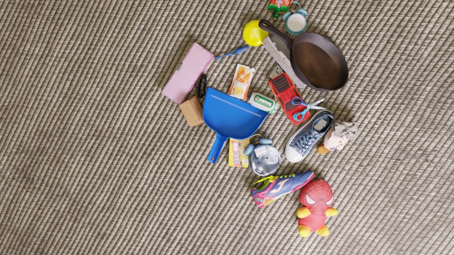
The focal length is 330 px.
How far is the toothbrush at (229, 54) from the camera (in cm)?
120.5
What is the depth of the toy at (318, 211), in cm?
118.0
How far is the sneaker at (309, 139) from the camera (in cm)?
116.8
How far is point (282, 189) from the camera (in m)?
1.138
